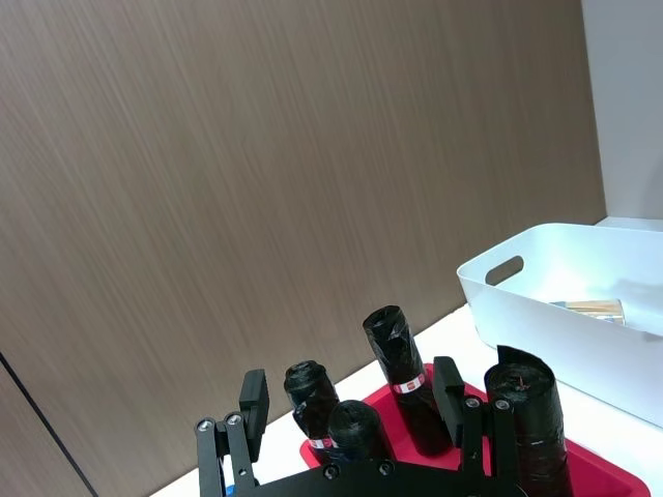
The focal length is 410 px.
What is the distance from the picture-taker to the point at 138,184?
46.5cm

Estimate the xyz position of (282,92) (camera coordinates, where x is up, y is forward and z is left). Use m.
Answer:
(0.193, 0.524, 0.066)

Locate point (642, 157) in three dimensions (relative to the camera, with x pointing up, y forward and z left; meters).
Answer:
(0.155, 0.736, -0.564)

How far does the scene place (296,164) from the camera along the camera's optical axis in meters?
0.543

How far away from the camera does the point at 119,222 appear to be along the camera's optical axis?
0.461m

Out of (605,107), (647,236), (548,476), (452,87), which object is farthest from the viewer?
(605,107)

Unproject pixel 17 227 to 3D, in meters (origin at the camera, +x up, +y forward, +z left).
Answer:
(0.016, 0.419, 0.328)

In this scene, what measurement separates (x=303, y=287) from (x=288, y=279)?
25 millimetres

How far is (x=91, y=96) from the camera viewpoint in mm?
435

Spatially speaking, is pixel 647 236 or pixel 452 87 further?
pixel 452 87

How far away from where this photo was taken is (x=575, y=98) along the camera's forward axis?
0.756 metres

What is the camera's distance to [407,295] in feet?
2.126

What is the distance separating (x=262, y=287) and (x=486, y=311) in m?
0.296

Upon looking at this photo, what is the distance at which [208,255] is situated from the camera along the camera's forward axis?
20.01 inches

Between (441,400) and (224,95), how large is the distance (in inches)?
17.53

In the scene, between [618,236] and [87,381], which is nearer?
[87,381]

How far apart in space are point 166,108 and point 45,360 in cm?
31.2

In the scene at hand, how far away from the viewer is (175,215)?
0.486 m

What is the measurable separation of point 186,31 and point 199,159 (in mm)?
146

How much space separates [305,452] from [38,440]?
305 millimetres

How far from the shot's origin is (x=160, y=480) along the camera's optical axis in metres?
0.512

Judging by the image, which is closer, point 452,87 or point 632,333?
point 632,333

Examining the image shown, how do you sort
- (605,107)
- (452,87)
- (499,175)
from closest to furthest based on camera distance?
1. (452,87)
2. (499,175)
3. (605,107)
